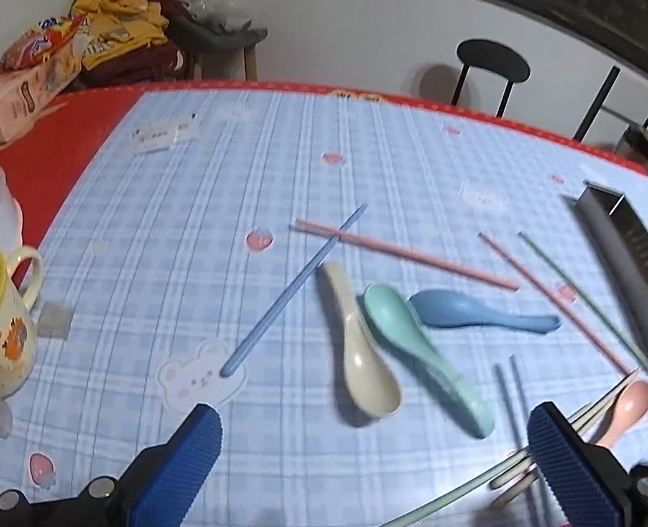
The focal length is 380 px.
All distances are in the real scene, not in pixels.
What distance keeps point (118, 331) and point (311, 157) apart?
291 millimetres

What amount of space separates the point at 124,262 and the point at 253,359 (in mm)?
157

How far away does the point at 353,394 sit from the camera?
24.6 centimetres

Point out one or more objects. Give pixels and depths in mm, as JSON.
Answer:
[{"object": "blue checked cloth", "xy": [227, 165], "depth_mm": 425}, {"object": "metal holder", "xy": [633, 282], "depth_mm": 350}]

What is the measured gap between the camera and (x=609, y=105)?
4.075 feet

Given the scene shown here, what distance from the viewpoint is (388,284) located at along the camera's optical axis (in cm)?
30.8

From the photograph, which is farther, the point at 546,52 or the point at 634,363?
the point at 546,52

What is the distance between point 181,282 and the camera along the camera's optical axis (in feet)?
1.029

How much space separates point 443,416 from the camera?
257mm

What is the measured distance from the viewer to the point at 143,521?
6.4 cm

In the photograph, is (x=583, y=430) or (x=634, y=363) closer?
(x=583, y=430)

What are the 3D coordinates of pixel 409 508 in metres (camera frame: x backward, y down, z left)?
(-0.211, 0.160, -0.052)

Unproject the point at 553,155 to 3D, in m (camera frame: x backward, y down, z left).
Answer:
(-0.573, -0.203, -0.397)

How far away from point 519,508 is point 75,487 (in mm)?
320

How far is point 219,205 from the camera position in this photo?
0.380 m

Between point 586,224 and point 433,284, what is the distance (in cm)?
29.9

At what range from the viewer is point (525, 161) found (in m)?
0.532

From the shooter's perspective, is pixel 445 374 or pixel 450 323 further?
pixel 450 323
